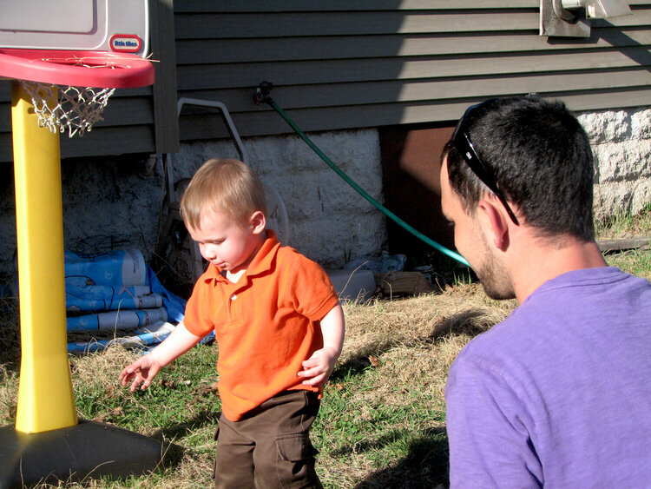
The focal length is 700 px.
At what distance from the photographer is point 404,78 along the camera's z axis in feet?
21.3

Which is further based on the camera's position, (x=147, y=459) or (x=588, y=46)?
(x=588, y=46)

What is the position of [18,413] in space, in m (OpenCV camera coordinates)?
(-1.28, 0.70, 2.91)

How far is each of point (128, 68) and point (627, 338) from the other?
236 cm

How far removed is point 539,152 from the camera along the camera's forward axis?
119cm

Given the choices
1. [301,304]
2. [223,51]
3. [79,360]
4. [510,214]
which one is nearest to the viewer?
[510,214]

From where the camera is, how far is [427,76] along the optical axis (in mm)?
6598

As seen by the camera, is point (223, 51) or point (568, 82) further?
point (568, 82)

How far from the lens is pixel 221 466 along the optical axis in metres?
2.48

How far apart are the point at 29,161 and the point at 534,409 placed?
2447mm

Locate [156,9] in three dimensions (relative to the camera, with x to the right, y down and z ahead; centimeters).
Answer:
(-115, -161, 476)

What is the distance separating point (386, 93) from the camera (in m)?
6.43

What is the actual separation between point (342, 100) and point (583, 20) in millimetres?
2833

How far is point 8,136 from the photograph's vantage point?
14.9 ft

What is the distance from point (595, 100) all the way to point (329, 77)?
3.08m

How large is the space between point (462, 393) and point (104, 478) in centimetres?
221

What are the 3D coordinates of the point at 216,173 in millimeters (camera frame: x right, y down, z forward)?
(-380, -248, 2432)

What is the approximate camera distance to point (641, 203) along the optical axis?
7809mm

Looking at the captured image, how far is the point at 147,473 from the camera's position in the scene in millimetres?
2910

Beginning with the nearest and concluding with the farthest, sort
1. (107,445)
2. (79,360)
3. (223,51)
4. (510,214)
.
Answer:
(510,214), (107,445), (79,360), (223,51)

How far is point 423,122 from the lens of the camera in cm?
667

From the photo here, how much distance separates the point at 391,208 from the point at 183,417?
362cm

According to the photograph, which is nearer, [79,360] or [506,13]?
[79,360]
